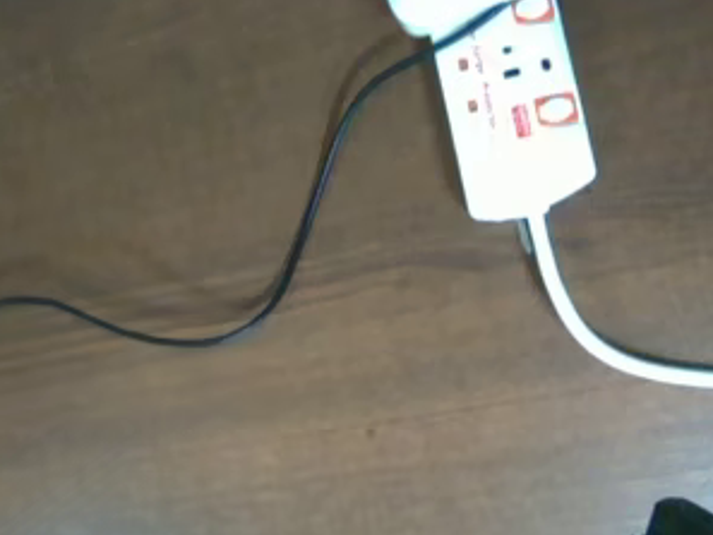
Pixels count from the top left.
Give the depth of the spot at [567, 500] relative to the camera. 429 mm
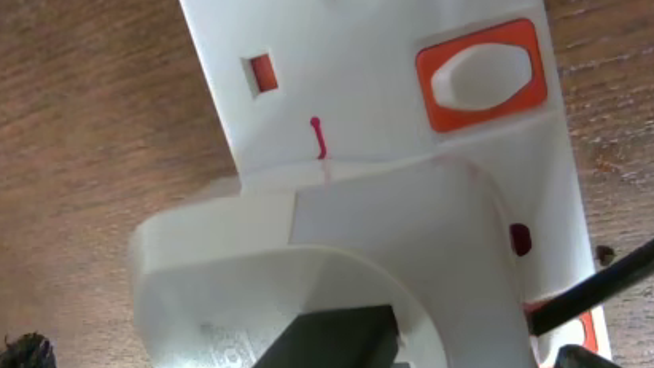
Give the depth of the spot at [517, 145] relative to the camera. 97 mm
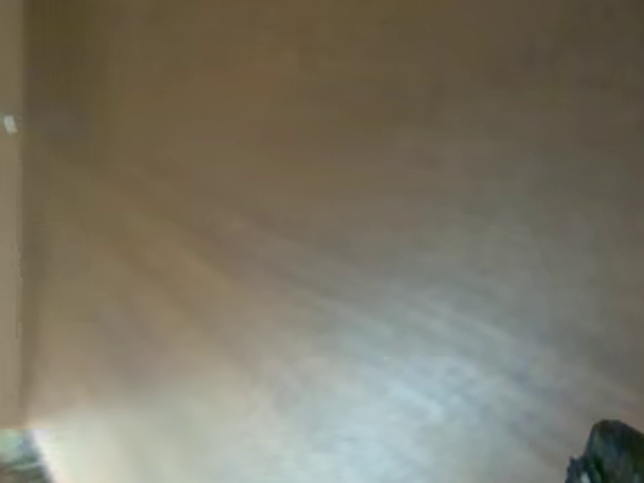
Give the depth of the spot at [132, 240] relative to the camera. 531 mm
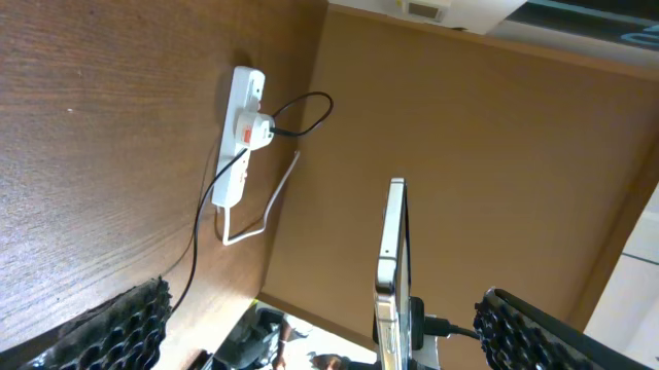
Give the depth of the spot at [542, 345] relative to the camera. 71 mm
